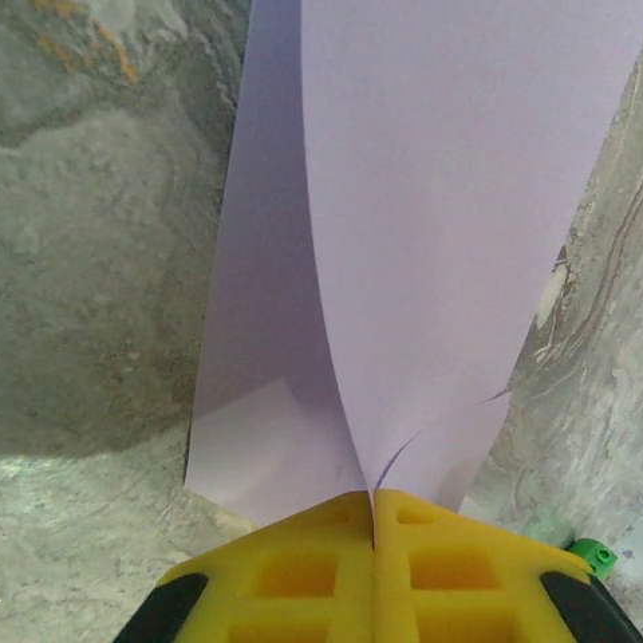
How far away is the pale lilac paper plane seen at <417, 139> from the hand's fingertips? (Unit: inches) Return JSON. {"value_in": 2.6}
